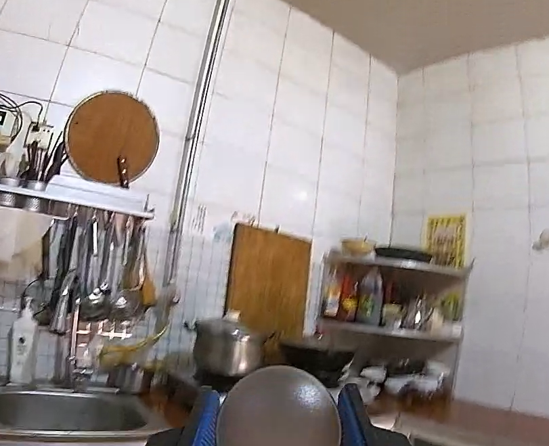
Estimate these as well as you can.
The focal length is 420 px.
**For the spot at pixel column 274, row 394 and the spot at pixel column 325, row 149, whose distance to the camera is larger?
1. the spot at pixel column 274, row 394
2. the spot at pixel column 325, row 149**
2. the spot at pixel column 325, row 149

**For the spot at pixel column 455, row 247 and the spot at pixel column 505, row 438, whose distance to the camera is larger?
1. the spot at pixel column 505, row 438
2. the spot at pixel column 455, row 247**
2. the spot at pixel column 455, row 247

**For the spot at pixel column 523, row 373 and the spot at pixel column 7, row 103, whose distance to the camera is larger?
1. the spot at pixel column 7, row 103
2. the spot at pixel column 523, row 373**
2. the spot at pixel column 523, row 373

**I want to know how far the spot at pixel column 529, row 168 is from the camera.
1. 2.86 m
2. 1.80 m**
2. 1.80 m

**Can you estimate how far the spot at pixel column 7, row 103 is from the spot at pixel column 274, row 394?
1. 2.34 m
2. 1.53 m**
2. 1.53 m

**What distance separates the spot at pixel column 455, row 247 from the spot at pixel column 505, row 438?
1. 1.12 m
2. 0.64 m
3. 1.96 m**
1. 1.12 m

